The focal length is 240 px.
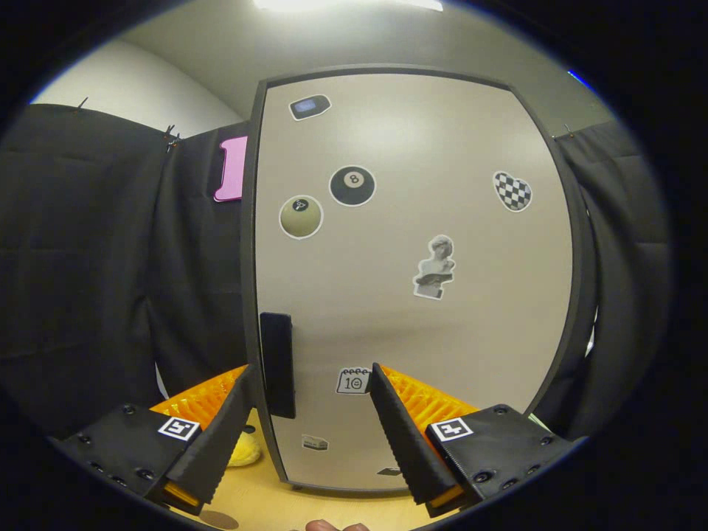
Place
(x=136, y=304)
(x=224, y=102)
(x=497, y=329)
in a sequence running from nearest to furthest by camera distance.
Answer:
(x=497, y=329) < (x=136, y=304) < (x=224, y=102)

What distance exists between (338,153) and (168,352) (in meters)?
1.011

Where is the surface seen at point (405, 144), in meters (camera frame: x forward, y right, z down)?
(0.209, 0.058, -0.140)

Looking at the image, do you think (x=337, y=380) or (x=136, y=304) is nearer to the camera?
(x=337, y=380)

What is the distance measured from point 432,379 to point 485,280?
0.416 ft

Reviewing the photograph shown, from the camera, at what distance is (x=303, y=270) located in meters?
0.225

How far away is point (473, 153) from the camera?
20.0 centimetres

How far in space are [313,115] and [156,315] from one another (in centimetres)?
97.4

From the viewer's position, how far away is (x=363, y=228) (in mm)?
218

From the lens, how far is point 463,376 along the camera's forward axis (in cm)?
21.1

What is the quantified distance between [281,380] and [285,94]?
39.0 centimetres

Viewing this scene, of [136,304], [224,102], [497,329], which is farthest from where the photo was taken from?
[224,102]

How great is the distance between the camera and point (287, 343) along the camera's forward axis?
0.204m

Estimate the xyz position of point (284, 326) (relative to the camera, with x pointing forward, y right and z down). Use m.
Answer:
(0.205, -0.064, 0.065)

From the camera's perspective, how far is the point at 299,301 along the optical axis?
8.91 inches

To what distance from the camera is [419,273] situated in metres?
0.214

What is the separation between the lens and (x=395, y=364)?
219 mm

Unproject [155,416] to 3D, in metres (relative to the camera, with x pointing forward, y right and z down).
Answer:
(0.049, -0.076, 0.071)

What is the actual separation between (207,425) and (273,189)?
0.237 metres

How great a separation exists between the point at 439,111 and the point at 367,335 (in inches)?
11.38

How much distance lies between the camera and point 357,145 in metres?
0.215

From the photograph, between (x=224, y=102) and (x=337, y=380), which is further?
(x=224, y=102)

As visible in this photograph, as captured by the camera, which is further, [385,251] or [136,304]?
[136,304]
